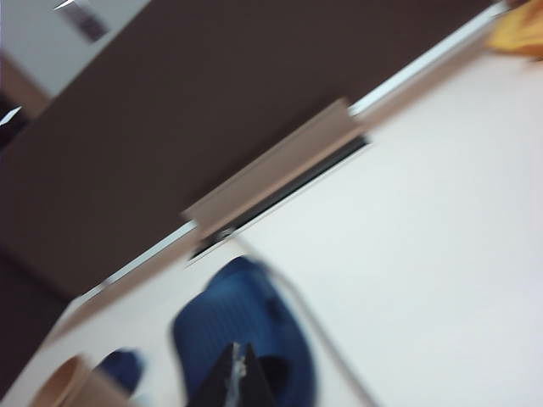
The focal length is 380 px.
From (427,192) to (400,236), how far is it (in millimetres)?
58

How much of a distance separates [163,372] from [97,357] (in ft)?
0.780

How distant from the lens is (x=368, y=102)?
2.168 ft

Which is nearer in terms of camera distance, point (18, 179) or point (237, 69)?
point (237, 69)

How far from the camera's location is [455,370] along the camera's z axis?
9.25 inches

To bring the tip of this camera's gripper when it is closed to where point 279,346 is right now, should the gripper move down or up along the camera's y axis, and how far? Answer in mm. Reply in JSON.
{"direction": "down", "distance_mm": 73}

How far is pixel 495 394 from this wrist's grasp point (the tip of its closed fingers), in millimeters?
184

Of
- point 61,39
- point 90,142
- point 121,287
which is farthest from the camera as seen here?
point 61,39

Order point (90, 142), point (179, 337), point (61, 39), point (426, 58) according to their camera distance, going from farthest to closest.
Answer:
point (61, 39), point (90, 142), point (426, 58), point (179, 337)

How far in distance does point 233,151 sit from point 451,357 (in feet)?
1.764

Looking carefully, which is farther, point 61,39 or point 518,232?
point 61,39

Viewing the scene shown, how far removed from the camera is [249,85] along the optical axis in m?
0.642

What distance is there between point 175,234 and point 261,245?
34.9cm

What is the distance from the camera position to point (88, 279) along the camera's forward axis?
89.2cm

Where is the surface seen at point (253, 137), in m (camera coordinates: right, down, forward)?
(-0.042, -0.116, 0.693)

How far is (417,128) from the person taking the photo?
499 mm

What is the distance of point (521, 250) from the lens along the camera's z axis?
267 mm

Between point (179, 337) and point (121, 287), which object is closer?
point (179, 337)

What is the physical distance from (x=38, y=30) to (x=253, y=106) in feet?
6.080

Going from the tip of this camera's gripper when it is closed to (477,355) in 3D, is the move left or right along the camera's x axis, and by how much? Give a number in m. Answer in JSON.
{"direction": "right", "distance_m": 0.129}

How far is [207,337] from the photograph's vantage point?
0.318 metres

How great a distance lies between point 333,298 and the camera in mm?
357

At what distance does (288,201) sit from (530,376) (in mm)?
422

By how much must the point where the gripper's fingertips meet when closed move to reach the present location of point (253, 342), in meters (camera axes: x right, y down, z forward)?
(-0.009, 0.071, 0.202)

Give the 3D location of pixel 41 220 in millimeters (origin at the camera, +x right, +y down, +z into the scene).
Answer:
(-486, 39, 801)

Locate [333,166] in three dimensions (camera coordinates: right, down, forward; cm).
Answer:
(8.7, -5.4, 58.5)

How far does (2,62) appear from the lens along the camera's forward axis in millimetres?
1969
